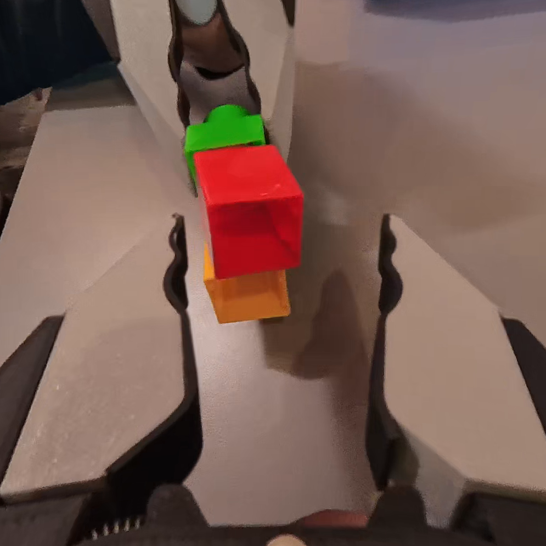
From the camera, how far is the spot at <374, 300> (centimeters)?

21 cm

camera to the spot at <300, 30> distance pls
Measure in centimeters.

32 cm

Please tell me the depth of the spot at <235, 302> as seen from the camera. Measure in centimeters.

18 cm

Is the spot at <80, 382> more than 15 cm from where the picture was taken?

No

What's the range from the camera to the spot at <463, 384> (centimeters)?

8 cm

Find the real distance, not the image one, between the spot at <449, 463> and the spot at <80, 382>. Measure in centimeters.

6 cm

